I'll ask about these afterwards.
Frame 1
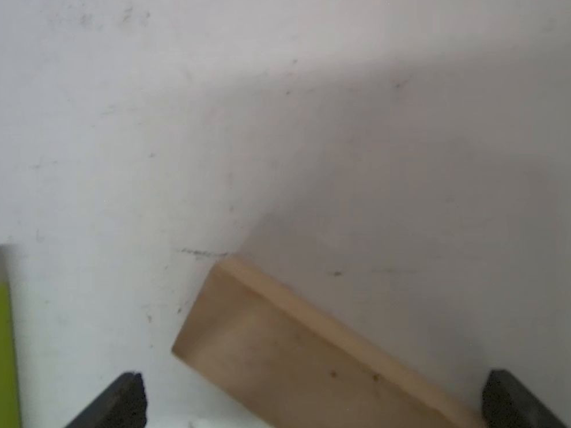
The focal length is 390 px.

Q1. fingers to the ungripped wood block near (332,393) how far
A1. ~0.007 m

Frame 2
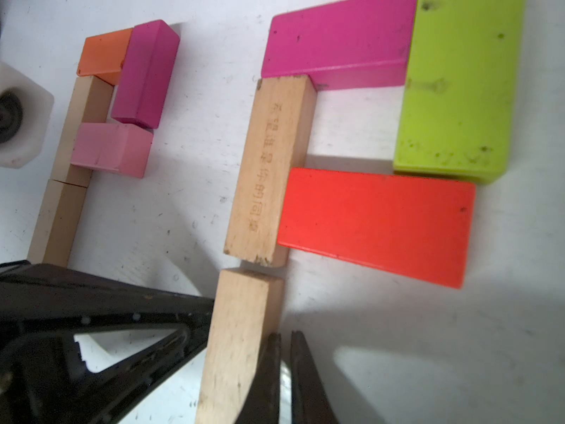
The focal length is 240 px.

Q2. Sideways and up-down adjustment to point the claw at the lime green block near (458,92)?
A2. Right: 0.055 m and up: 0.085 m

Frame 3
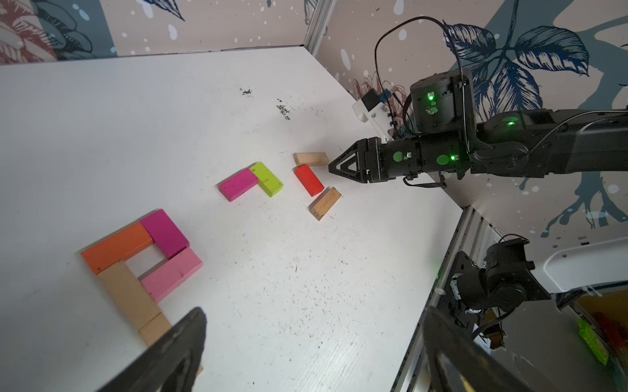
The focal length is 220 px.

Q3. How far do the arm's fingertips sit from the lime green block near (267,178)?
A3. ~0.318 m

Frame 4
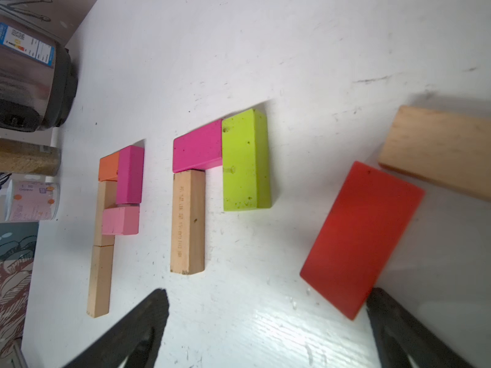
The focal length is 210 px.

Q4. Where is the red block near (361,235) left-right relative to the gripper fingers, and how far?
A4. Right: 0.040 m

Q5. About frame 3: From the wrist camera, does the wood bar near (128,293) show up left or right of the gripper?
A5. Left

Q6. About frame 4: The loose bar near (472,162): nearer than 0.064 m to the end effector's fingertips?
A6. No

